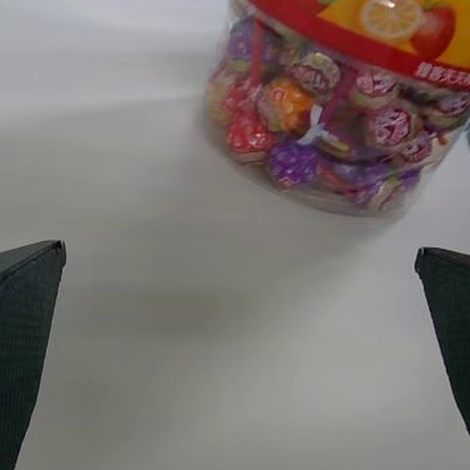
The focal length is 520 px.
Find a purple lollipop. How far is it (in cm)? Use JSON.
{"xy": [294, 162], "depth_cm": 24.3}
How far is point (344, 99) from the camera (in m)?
0.222
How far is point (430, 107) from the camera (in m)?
0.214
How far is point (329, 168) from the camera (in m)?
0.240
